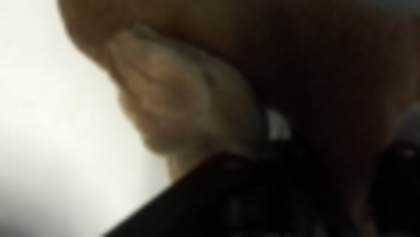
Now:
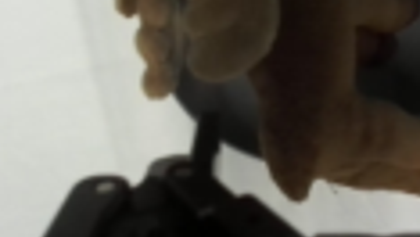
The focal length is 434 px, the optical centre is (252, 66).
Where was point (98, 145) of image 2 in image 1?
out of view
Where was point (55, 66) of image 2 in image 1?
out of view
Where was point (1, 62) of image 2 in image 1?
out of view
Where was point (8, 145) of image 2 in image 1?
out of view
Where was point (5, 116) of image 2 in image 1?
out of view
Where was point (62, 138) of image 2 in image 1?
out of view
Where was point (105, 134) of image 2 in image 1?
out of view
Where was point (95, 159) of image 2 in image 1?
out of view
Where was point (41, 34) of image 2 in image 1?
out of view
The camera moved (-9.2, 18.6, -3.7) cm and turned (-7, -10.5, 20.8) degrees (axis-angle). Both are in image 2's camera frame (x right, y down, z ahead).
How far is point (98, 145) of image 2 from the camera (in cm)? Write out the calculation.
Match in image 1: out of view, so can't triangulate
Depth by eye ~ 32.9 cm
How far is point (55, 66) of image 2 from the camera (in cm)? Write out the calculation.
Match in image 1: out of view, so can't triangulate
Depth by eye ~ 30.8 cm
